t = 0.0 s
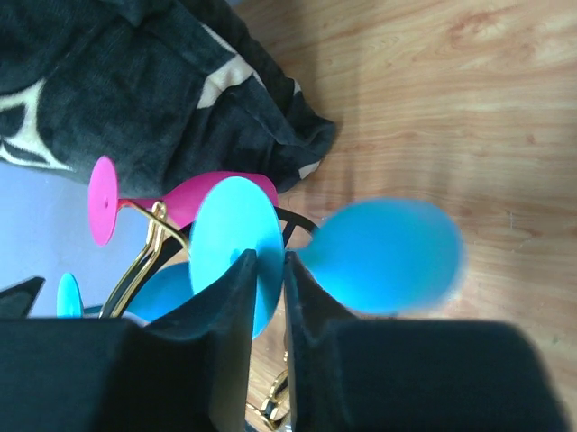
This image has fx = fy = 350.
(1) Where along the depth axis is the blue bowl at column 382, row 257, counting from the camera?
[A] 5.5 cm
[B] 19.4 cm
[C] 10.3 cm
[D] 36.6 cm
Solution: B
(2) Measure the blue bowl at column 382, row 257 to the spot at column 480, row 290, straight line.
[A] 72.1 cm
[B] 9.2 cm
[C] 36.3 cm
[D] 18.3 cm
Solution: D
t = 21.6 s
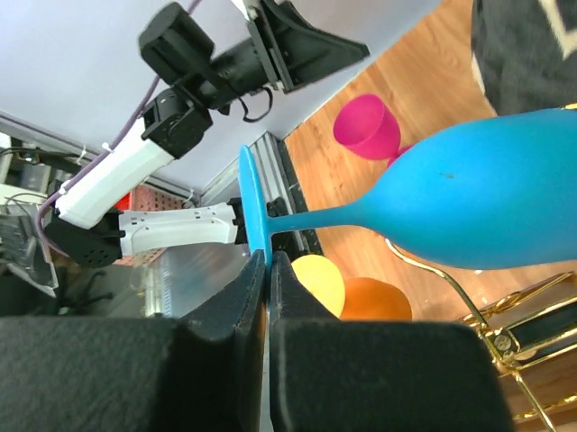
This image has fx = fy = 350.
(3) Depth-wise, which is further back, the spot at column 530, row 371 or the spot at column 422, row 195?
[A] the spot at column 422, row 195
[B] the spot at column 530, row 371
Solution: B
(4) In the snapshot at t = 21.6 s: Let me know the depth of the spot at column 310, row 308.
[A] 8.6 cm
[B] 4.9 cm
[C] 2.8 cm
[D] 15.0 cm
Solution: A
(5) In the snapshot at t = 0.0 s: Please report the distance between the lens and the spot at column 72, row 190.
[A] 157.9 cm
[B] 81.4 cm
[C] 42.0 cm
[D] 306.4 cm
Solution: B
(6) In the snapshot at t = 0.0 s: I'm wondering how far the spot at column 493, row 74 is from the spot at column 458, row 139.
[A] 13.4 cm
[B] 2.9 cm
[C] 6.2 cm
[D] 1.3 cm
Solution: C
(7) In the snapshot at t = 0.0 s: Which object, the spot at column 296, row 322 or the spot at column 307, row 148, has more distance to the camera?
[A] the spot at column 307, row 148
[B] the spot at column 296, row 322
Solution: A
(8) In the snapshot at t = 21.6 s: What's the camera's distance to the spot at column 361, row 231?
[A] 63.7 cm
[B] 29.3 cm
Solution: A
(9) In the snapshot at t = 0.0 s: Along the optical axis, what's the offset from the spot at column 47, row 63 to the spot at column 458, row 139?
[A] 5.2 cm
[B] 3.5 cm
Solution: A
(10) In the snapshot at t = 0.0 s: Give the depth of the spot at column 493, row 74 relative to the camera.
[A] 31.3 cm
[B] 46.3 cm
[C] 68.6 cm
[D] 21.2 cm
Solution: A
